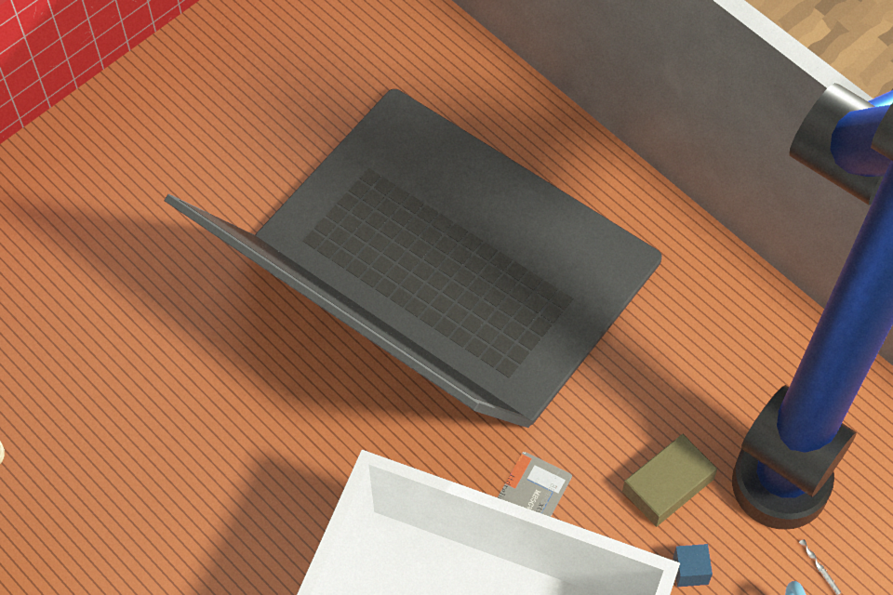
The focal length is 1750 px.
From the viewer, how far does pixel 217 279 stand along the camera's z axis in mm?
1804

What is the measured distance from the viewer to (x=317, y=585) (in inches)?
60.31

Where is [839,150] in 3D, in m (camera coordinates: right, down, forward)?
(0.311, -0.117, 1.387)

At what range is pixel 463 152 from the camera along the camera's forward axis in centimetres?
186.1

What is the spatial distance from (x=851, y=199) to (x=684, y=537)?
355mm

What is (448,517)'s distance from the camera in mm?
1613

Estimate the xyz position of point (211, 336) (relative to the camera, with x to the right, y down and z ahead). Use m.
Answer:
(-0.237, 0.039, 1.773)

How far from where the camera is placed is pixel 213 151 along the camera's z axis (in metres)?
1.88

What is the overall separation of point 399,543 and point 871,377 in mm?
498

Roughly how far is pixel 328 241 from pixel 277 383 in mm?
164

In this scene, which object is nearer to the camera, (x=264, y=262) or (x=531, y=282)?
(x=264, y=262)

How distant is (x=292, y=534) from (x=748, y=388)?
47.1cm

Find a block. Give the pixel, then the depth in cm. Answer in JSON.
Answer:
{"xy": [669, 480], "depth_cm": 166.2}

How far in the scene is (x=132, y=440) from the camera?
1.72 meters

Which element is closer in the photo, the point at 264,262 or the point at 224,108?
the point at 264,262

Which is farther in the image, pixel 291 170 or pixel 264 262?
pixel 291 170

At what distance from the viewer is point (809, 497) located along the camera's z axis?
1646 millimetres

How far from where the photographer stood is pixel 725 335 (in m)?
1.77
